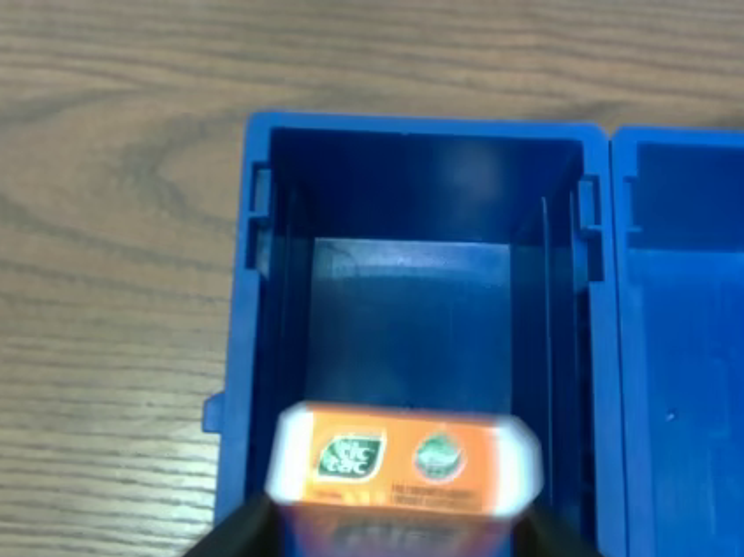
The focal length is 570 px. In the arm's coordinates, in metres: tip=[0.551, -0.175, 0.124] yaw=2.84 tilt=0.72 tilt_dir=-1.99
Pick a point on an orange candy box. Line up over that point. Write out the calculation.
Orange candy box: pixel (407, 461)
Where the gripper would land: (386, 528)
Offset right in the image: about 0.003 m
Offset up in the image: about 0.011 m
Image right, in the arm's axes = (cos(yaw), sin(yaw)) = (cos(2.84), sin(2.84)) = (-0.955, 0.297)
Image up, in the arm's axes = (-sin(yaw), cos(yaw)) = (-0.297, -0.955)
Move = offset right * image right + offset up * image up = 0.003 * (-0.955, 0.297) + 0.011 * (-0.297, -0.955) = (-0.006, -0.010) m
New position = tip + move = (0.551, -0.175) + (-0.006, -0.010) = (0.545, -0.185) m
Distance to move = sqrt((-0.006)^2 + (-0.010)^2) = 0.012 m
Already lined up (within 0.02 m)? 0.012 < 0.02, so yes
